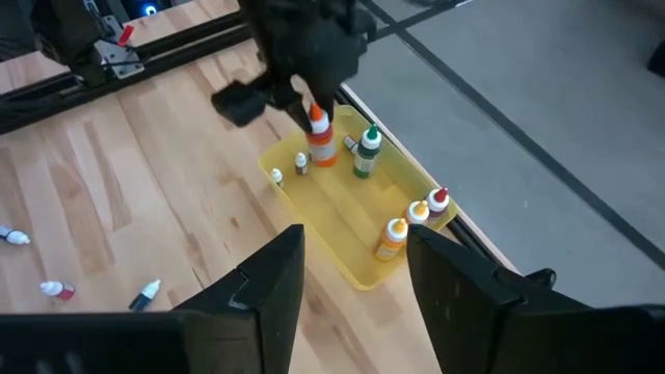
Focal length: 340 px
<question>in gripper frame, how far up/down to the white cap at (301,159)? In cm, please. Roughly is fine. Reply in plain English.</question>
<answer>In the end effector's frame, the vertical correction needed to align with the white cap at (301,159) is 10 centimeters down.</answer>
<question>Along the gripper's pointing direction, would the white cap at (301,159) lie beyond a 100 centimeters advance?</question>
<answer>No.</answer>
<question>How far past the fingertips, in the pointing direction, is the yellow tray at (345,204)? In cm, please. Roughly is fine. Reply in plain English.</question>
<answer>Something like 41 centimeters.</answer>
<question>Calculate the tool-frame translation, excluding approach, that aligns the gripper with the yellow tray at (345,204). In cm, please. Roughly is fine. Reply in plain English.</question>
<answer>Move the gripper 1 centimeter to the right and 17 centimeters down.</answer>
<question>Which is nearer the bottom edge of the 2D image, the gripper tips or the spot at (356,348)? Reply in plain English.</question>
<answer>The spot at (356,348) is nearer the bottom of the 2D image than the gripper tips.</answer>
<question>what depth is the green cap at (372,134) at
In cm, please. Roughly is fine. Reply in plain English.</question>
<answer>I'd say 49 centimeters.</answer>
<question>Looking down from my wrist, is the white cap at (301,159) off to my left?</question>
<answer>Yes.</answer>
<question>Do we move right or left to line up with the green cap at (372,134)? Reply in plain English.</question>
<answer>Going by the photo, right.</answer>
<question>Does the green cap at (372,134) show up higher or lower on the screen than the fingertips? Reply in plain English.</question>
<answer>In the frame, the green cap at (372,134) appears higher than the fingertips.</answer>
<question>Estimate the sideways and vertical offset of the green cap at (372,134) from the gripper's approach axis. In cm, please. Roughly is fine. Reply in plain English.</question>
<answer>To center the green cap at (372,134) on the tool axis, the gripper moves 5 centimeters right and 5 centimeters down.</answer>
